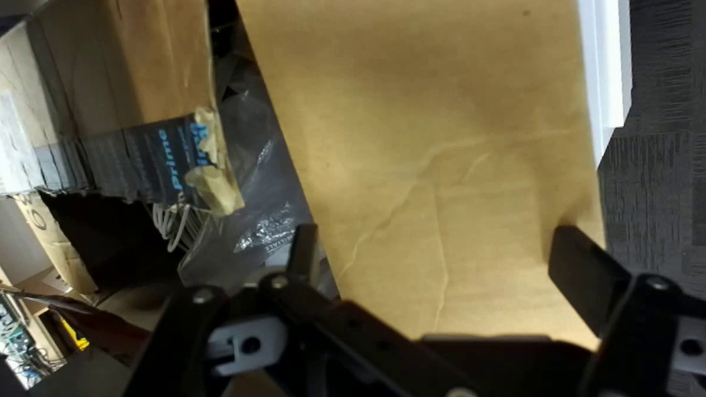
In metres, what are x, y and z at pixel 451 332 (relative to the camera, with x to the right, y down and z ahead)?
(0.043, 0.058, 0.188)

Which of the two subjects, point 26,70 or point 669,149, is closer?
point 26,70

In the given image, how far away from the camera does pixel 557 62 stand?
138 mm

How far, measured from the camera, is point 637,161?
3.862ft

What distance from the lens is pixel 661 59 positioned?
1049 mm

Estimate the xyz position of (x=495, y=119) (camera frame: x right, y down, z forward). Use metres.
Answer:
(0.050, -0.028, 0.151)

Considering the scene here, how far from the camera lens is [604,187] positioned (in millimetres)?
1254

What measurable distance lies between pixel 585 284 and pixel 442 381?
3.45 inches

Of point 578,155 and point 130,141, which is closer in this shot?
point 578,155

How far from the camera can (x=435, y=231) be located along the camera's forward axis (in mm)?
173

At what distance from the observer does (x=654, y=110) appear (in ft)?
3.625

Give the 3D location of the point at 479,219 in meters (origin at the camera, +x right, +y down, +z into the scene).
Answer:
(0.049, 0.008, 0.166)

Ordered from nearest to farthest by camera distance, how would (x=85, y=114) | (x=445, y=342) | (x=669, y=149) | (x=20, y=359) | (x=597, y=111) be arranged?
(x=445, y=342) < (x=85, y=114) < (x=597, y=111) < (x=669, y=149) < (x=20, y=359)

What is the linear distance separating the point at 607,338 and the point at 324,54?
125mm

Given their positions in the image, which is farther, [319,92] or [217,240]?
[217,240]

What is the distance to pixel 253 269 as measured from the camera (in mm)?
294

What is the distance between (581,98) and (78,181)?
288 millimetres

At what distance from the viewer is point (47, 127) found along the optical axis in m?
0.287

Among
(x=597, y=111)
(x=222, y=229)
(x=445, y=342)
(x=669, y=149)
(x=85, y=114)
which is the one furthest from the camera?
(x=669, y=149)

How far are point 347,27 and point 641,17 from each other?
1.185m

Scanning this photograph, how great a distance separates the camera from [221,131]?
149mm

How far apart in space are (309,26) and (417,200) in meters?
0.077
